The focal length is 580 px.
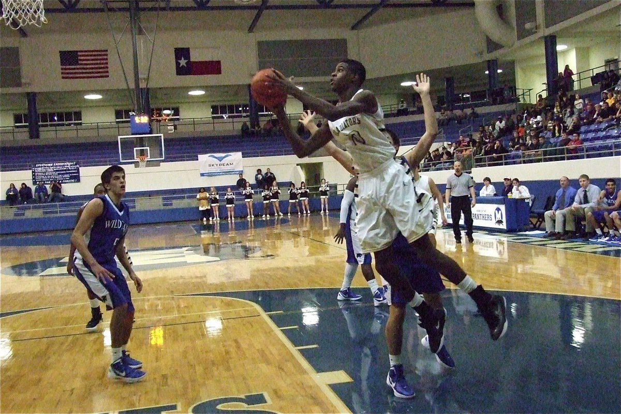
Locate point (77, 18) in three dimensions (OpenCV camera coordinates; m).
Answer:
(-12.03, -9.73, 29.67)

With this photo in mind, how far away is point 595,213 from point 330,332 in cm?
806

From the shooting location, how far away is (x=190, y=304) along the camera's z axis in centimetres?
755

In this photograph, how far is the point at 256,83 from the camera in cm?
342

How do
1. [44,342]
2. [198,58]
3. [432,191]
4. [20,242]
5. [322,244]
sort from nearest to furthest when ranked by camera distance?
[44,342], [432,191], [322,244], [20,242], [198,58]

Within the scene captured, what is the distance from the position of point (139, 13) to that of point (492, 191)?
20224 mm

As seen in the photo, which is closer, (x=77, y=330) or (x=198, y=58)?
(x=77, y=330)

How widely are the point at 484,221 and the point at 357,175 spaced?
11308 mm

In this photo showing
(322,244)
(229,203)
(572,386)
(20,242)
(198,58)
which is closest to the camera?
(572,386)

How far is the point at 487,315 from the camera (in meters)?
3.94

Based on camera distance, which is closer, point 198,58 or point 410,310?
point 410,310

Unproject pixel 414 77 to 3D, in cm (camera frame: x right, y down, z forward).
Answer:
(629, -782, 3484)

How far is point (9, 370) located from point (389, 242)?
11.7ft

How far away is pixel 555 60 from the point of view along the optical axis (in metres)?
25.4

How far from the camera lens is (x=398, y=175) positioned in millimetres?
3752

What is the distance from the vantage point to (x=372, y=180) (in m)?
3.78

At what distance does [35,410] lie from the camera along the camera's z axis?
3963 mm

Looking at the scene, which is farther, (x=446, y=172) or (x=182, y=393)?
(x=446, y=172)

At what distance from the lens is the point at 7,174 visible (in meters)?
27.7

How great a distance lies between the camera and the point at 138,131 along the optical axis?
22.4 m

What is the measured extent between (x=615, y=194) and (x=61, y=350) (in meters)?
11.1

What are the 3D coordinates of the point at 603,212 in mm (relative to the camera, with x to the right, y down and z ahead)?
(5755, 107, 11289)

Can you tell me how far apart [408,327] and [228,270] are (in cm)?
544
